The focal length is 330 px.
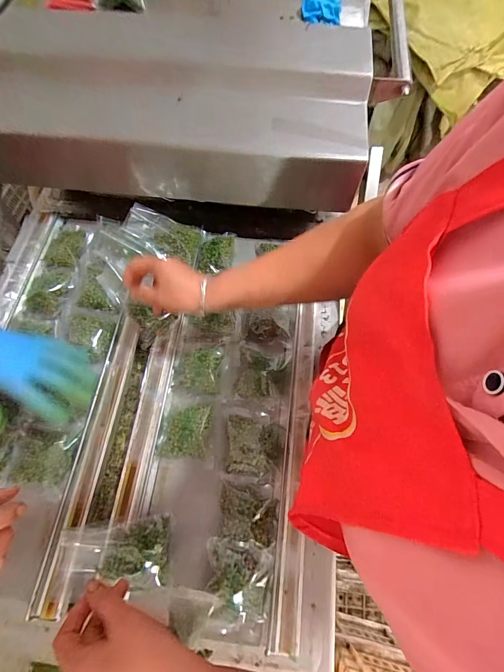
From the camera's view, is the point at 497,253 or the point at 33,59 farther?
the point at 33,59

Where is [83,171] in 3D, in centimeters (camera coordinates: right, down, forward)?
(-27.4, -26.7, 53.7)

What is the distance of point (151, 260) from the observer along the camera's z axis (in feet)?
1.413

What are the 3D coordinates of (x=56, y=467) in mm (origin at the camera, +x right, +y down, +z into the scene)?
(-269, 181, 455)

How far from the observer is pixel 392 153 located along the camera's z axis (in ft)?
5.338

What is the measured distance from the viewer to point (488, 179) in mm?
174

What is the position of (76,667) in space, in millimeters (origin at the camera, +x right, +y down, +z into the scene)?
(-138, 261, 260)

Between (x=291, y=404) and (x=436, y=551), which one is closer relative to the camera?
(x=436, y=551)

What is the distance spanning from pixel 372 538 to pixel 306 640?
345 mm

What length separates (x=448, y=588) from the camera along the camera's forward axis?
0.152 meters

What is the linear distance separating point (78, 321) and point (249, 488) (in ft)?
1.207

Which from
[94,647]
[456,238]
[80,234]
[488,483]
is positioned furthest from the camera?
[80,234]

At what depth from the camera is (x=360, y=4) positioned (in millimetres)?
605

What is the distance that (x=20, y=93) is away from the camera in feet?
1.774

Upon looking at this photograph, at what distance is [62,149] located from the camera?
1.630 ft

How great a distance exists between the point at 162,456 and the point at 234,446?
105mm

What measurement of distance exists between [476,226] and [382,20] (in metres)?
1.521

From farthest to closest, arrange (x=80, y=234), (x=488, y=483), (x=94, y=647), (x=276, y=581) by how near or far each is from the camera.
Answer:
1. (x=80, y=234)
2. (x=276, y=581)
3. (x=94, y=647)
4. (x=488, y=483)

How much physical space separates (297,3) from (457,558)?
90.1 centimetres

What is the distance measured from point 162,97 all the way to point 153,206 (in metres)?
0.213

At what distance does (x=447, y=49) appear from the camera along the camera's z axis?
1.209 m

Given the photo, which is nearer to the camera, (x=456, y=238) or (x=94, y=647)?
(x=456, y=238)

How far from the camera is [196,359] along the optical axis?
0.506m
